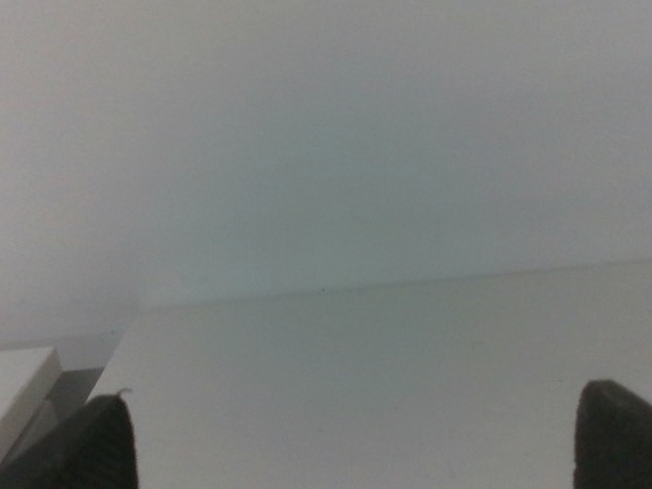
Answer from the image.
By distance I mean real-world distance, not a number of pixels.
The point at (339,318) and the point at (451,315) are 94 mm apart.
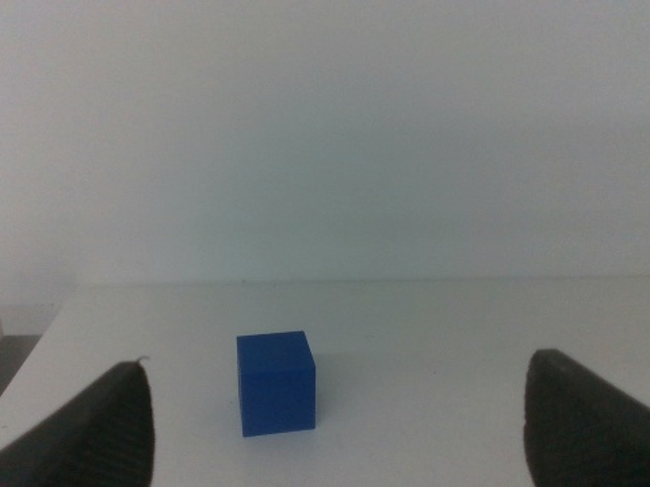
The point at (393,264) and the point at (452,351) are 146 mm apart.
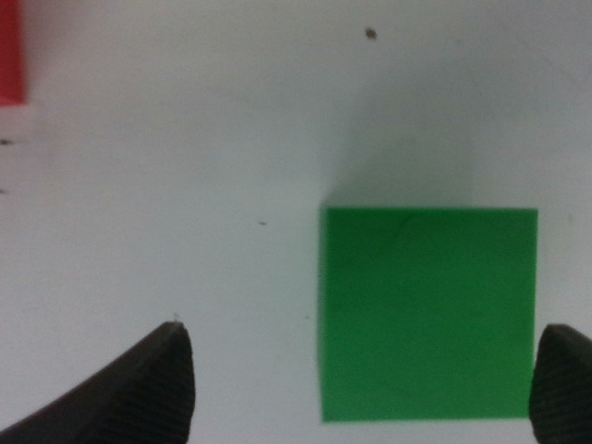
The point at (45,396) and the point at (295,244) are 93 mm apart.
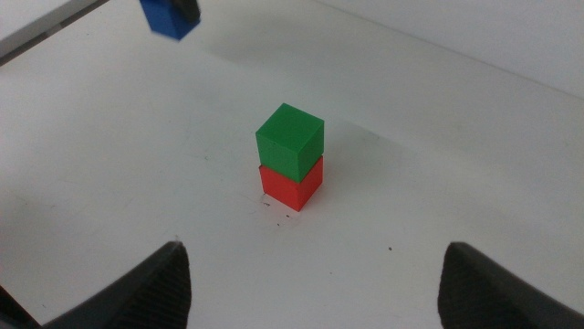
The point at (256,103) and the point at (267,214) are 175 mm apart.
